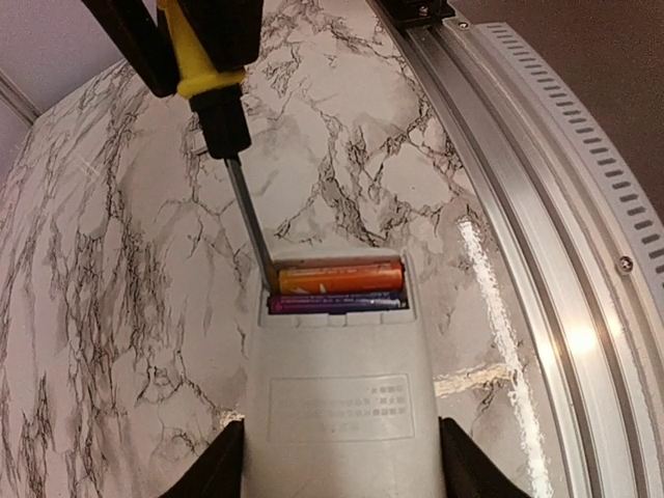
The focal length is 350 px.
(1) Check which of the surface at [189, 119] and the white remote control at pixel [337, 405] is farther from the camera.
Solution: The surface at [189, 119]
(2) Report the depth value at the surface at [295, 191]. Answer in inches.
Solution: Approximately 9.6 in
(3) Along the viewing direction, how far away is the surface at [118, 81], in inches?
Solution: Approximately 17.5 in
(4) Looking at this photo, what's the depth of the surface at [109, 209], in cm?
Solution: Approximately 29.5 cm
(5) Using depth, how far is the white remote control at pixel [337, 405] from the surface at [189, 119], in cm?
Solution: Approximately 33.5 cm
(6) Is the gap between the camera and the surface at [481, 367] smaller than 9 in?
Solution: Yes
